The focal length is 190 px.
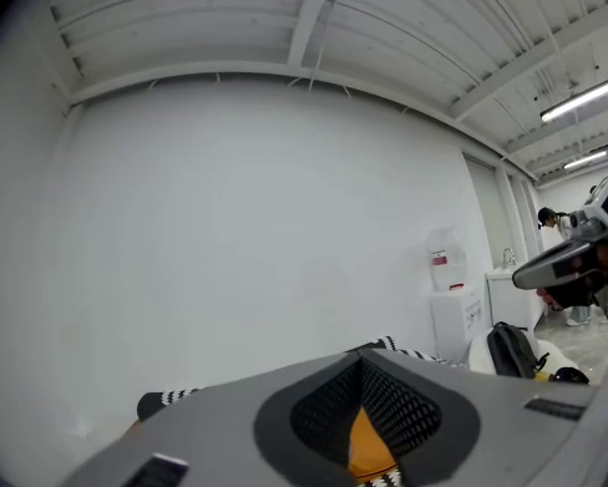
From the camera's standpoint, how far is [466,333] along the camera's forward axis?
801mm

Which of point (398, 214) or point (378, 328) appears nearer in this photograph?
point (378, 328)

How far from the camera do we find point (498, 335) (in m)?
0.68

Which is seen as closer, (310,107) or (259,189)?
(259,189)

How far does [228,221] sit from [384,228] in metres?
0.97

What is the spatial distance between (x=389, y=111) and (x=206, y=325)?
2328 millimetres

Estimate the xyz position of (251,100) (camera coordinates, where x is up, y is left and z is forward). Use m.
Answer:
(1.071, 0.434, 1.265)

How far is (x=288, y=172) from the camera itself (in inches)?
46.04

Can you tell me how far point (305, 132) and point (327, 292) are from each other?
1.11m

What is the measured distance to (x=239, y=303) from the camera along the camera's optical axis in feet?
3.05

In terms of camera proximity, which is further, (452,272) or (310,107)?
(310,107)

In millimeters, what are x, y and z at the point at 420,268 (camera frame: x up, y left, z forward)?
(-175, -849, 1198)

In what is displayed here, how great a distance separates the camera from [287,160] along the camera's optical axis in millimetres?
1191

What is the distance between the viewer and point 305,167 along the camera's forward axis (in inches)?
47.43

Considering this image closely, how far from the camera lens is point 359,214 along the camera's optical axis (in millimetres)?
1194

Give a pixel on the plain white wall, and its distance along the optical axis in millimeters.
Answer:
(253,219), 1051 millimeters

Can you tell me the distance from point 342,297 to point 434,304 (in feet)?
2.23

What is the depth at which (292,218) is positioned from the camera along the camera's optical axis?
3.595 feet
